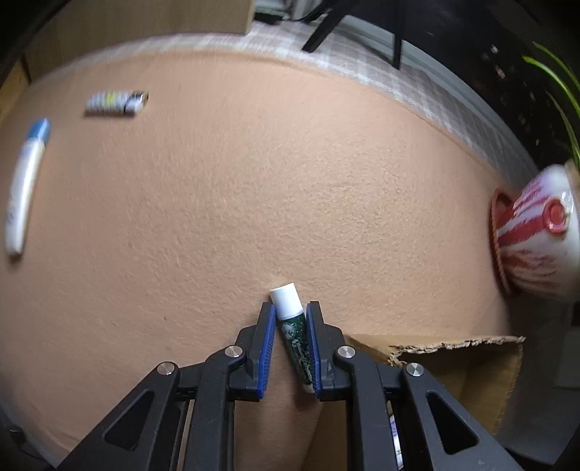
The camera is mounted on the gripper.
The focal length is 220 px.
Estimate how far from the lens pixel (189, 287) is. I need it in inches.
4.9 inches

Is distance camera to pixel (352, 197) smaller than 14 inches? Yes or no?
yes

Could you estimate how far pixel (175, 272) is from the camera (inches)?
4.8 inches

